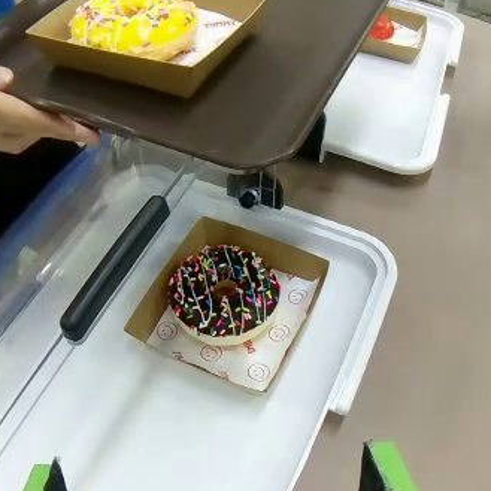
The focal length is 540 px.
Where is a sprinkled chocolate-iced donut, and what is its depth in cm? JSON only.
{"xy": [223, 291], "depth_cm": 44.7}
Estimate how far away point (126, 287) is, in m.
0.50
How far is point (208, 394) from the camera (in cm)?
43.7
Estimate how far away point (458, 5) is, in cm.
174.2
